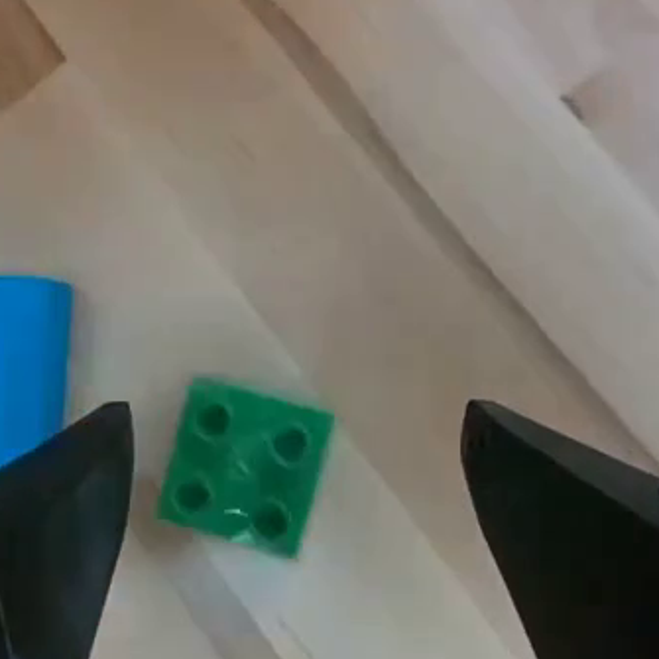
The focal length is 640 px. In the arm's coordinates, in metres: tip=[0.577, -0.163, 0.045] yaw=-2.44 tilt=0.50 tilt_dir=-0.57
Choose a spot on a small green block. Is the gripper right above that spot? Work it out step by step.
Small green block: at (248, 455)
Spot straight below the gripper: (322, 429)
Gap right in the picture ≈ -0.015 m
Gap up in the picture ≈ -0.006 m
Picture right, in the arm's axes = (cos(yaw), sin(yaw)) = (cos(-2.44), sin(-2.44)) = (-0.764, -0.645)
Picture up, in the arm's axes = (-sin(yaw), cos(yaw)) = (0.645, -0.764)
Move = gap right · picture right + gap up · picture up = -0.015 · (-0.764, -0.645) + (-0.006) · (0.645, -0.764) = (0.008, 0.014) m
Target = tip + move = (0.577, -0.163) + (0.008, 0.014) = (0.585, -0.149) m
Length of the move = √(0.008² + 0.014²) = 0.016 m
Lined up (within 0.02 m)? 0.016 < 0.02, so yes
